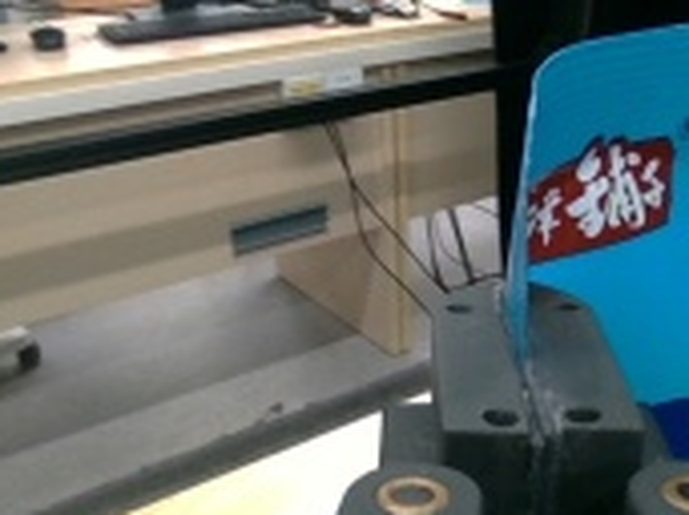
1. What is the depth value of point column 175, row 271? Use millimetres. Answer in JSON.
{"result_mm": 1653}
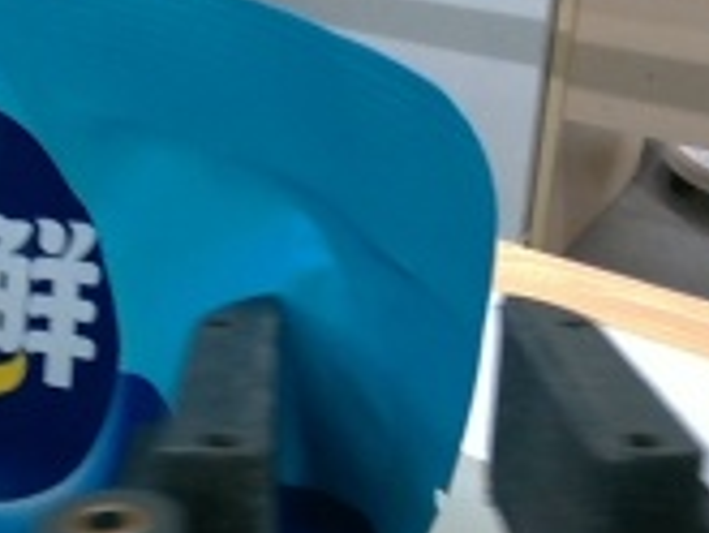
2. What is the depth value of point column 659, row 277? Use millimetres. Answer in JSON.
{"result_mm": 1756}
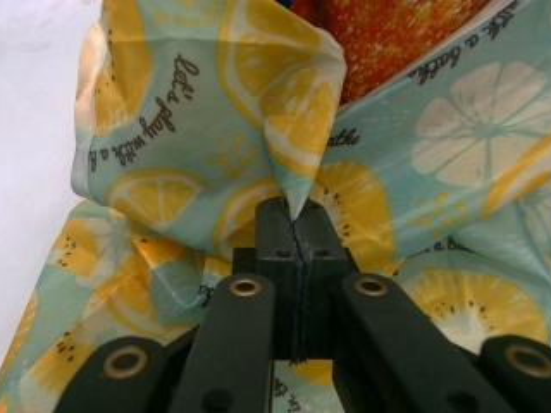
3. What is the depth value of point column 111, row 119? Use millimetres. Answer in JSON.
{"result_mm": 83}
